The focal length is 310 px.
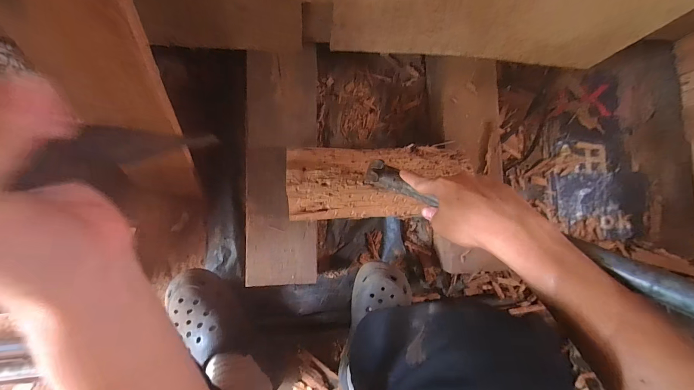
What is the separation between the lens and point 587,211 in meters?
0.681

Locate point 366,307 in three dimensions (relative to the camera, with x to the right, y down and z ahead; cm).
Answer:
(3.2, 18.7, 51.4)

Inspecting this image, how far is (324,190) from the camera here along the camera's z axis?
461mm

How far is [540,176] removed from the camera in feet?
2.206

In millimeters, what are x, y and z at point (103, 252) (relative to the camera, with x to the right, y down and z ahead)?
(-113, 27, 144)

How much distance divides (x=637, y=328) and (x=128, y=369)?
0.314 metres

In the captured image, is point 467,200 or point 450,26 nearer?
point 467,200

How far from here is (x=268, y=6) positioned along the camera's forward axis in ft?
1.407

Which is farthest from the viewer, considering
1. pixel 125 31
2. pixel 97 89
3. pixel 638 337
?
pixel 97 89

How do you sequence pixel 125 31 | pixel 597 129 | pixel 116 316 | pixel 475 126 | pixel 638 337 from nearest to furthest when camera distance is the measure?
pixel 116 316
pixel 638 337
pixel 125 31
pixel 475 126
pixel 597 129

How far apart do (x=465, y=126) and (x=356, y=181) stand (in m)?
0.252

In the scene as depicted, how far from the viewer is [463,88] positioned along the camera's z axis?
22.64 inches

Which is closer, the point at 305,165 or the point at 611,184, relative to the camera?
the point at 305,165

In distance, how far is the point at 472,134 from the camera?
1.879 feet

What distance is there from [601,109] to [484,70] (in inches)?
13.17

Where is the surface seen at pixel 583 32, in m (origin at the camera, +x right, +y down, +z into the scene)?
(0.390, -0.268, 0.512)

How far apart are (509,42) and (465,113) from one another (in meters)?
0.134

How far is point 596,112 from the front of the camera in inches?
27.32

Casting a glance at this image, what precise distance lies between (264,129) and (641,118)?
0.798 metres

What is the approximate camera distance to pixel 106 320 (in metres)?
0.144

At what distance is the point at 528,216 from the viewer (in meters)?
0.257

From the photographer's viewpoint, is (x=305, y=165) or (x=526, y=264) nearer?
(x=526, y=264)

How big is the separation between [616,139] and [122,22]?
0.894 metres
